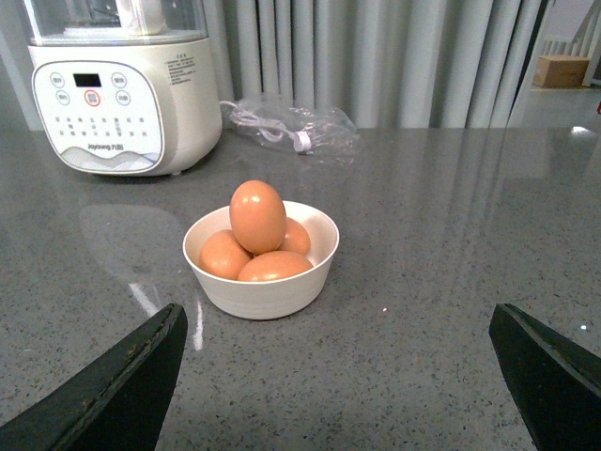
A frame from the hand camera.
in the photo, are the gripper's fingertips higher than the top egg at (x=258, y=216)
No.
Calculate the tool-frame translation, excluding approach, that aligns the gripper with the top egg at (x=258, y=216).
3.8 centimetres to the left and 5.4 centimetres down.
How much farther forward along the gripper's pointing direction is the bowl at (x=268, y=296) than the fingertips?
11.5 centimetres.
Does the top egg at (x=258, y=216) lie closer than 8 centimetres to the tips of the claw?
No.
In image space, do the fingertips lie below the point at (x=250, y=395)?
No.
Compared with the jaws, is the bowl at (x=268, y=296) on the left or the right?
Left.
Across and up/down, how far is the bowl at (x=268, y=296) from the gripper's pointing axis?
3.0 centimetres to the left and 9.1 centimetres down.
